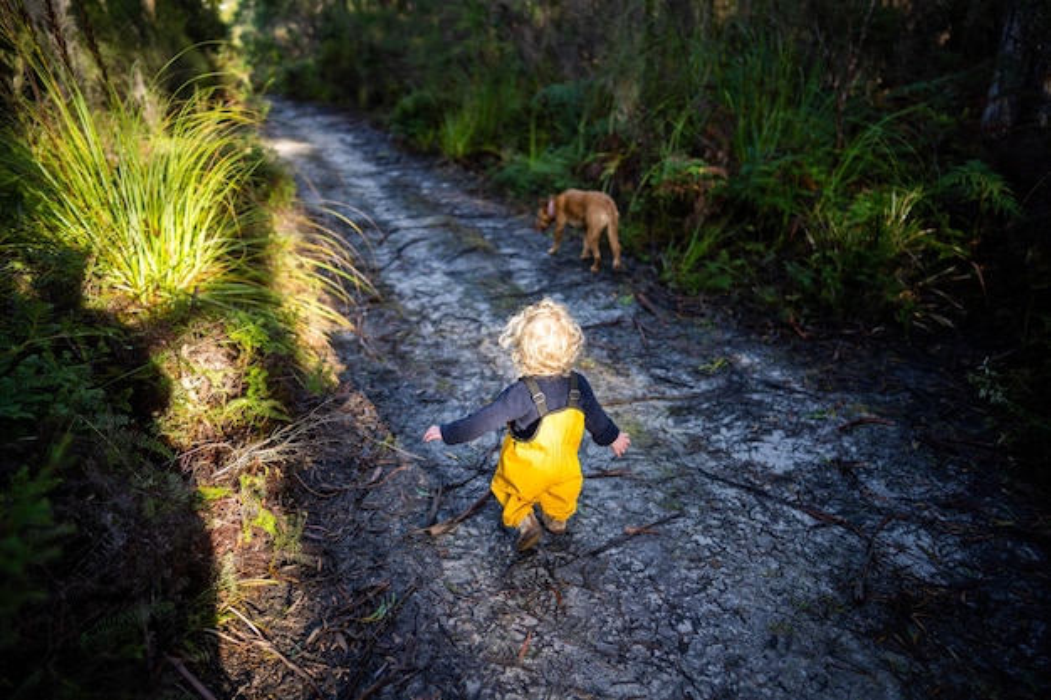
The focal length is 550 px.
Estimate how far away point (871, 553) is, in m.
2.20
